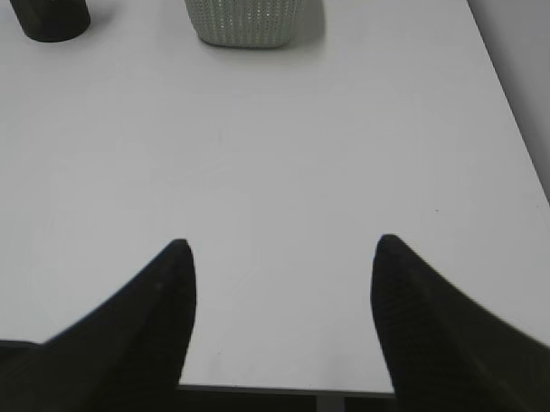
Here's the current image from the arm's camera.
gripper axis vs the basket at pixel (233,12): inside 4 cm? Answer yes or no.
=> No.
How far does the hand have to reach forward to get level with the basket at pixel (233,12)? Answer in centimetres. Round it.
=> The gripper's remaining advance to be level with the basket at pixel (233,12) is 42 cm.
